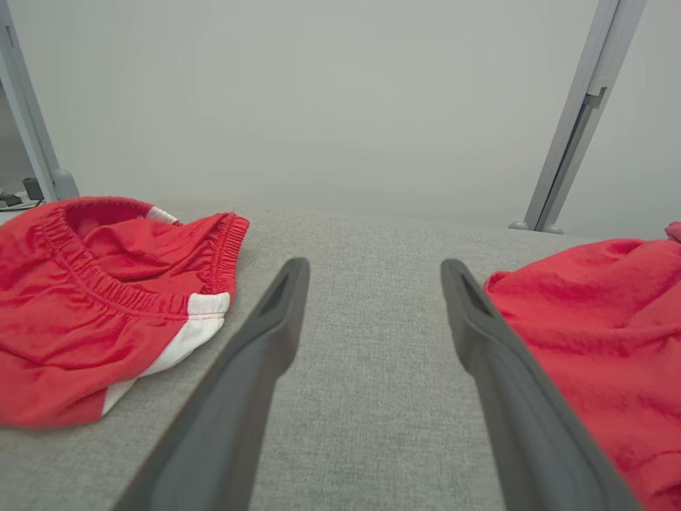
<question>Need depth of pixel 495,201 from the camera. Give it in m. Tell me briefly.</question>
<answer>The camera sees pixel 495,201 at a depth of 0.639m.</answer>
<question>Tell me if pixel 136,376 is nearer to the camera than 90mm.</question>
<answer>no</answer>
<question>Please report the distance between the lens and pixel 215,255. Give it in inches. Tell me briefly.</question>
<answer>Pixel 215,255 lies at roughly 10.8in from the camera.</answer>
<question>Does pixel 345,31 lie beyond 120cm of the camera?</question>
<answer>no</answer>
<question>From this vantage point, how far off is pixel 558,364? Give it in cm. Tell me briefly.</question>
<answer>The range from the camera to pixel 558,364 is 19.2cm.</answer>
